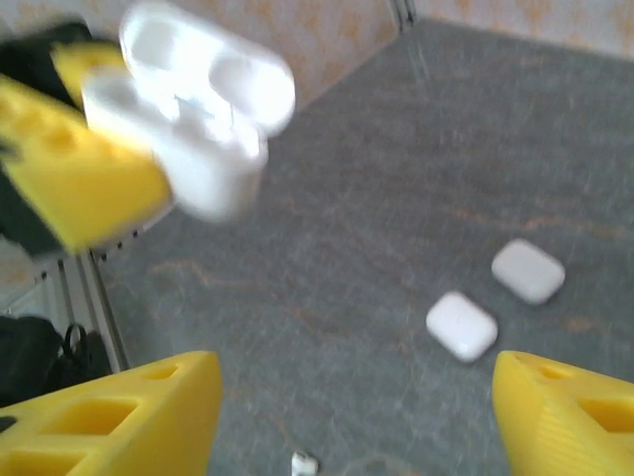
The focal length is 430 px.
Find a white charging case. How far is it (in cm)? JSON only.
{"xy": [203, 97], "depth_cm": 13.2}
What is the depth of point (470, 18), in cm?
74.8
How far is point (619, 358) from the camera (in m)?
0.33
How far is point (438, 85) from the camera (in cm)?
64.7
